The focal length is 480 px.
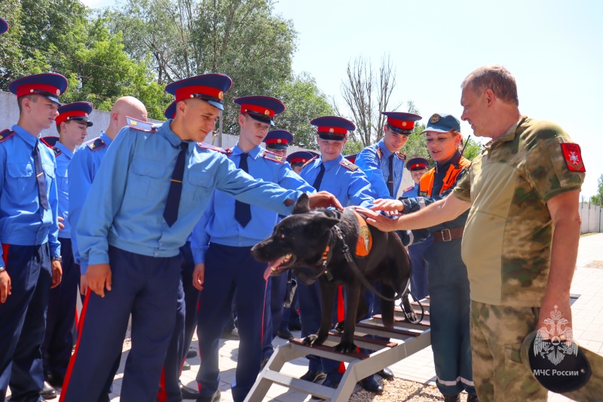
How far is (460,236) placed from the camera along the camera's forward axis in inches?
145

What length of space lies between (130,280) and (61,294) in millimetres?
2345

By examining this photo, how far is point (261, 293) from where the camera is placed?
3.79 meters

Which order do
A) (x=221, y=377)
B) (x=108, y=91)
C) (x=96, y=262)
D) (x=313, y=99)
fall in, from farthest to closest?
1. (x=313, y=99)
2. (x=108, y=91)
3. (x=221, y=377)
4. (x=96, y=262)

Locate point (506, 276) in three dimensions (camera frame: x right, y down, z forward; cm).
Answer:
(97, 35, 226)

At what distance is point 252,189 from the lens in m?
3.25

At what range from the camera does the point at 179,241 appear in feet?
9.53

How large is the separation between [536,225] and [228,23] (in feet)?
97.9

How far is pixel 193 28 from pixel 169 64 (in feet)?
13.1

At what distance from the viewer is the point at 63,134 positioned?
203 inches

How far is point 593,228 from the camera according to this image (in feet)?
160

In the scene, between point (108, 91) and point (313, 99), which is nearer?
point (108, 91)

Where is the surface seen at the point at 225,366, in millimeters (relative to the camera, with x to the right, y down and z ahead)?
(-801, 1754, 5066)

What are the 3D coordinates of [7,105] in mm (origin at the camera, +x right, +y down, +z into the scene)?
(-5071, -1653, 8273)

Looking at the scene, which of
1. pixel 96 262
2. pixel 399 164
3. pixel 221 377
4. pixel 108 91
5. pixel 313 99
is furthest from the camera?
pixel 313 99

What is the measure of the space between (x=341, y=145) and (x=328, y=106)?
29.0 m

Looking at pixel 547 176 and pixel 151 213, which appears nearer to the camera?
pixel 547 176

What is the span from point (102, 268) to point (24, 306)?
1413 mm

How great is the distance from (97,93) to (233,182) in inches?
1042

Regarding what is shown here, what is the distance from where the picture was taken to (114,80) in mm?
27328

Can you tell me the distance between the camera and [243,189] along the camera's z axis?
3.26 meters

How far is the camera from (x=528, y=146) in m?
2.19

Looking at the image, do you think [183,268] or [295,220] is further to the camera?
[183,268]
